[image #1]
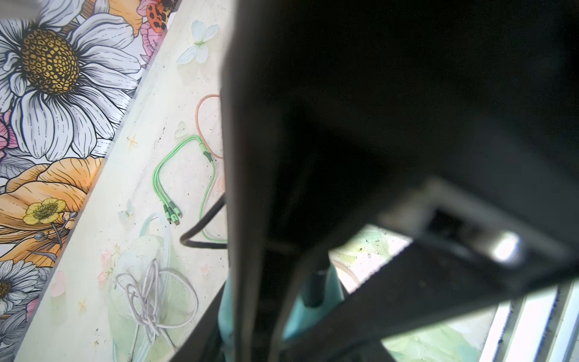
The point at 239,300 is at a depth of sixty-three millimetres.
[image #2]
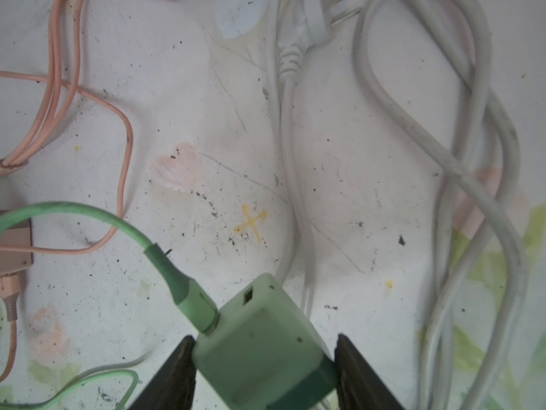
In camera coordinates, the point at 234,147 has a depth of one hundred fifty-nine millimetres.
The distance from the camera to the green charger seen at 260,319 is seventy-nine millimetres.
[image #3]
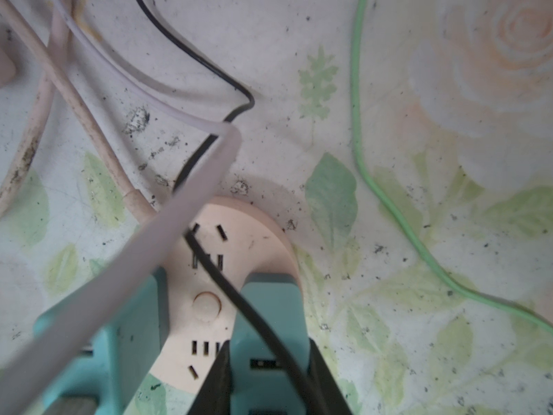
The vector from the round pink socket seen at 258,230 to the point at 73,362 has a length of eighty millimetres.
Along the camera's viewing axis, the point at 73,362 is seventy-one millimetres out.
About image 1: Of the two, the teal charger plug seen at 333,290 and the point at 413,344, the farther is the point at 413,344.
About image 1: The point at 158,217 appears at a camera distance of three hundred ninety-two millimetres.
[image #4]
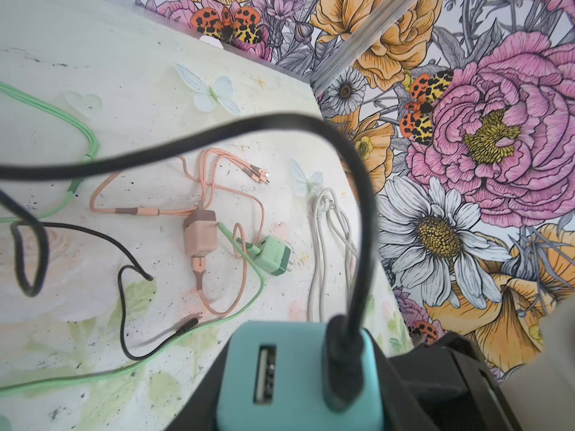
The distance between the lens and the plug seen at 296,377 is sixty-five millimetres.
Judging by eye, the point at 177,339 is two hundred sixty-seven millimetres from the camera.
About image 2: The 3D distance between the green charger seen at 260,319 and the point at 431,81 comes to one hundred fifty-four millimetres.
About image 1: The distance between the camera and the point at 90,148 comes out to four hundred seventy-four millimetres.
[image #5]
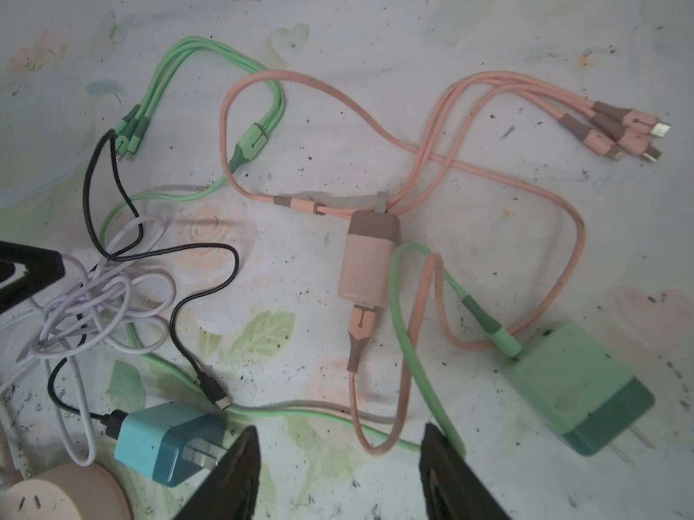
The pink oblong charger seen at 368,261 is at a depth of one hundred fifty-one millimetres.
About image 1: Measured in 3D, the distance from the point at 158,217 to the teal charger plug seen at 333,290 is four hundred sixteen millimetres.
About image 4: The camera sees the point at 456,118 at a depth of five hundred ten millimetres.
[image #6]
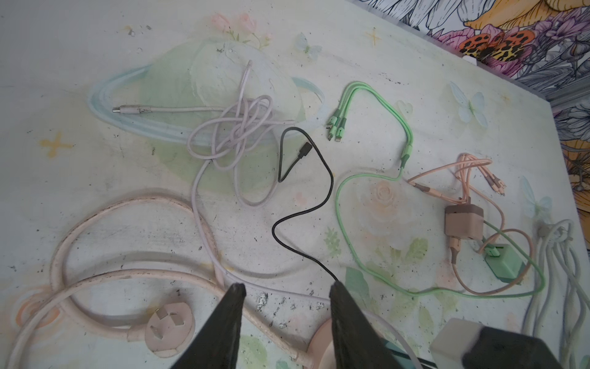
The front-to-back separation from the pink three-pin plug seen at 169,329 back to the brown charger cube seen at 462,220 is one hundred thirty-seven millimetres.
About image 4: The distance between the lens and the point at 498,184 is four hundred seventy-seven millimetres.
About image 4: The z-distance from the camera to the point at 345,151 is sixty-three millimetres.
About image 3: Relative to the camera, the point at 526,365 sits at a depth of one hundred fifty millimetres.
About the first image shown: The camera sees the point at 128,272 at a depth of three hundred ninety-one millimetres.
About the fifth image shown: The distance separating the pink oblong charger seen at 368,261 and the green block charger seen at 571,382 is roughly one hundred eight millimetres.
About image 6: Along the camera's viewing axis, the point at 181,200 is two hundred nineteen millimetres out.
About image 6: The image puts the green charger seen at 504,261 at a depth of three hundred twenty-seven millimetres.
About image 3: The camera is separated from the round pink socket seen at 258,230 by one hundred twelve millimetres.
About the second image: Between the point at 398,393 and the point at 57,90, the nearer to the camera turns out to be the point at 398,393.
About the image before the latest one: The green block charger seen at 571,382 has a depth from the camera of one hundred thirty-four millimetres.
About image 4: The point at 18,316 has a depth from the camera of two hundred nine millimetres.
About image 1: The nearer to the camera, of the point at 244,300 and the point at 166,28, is the point at 244,300.
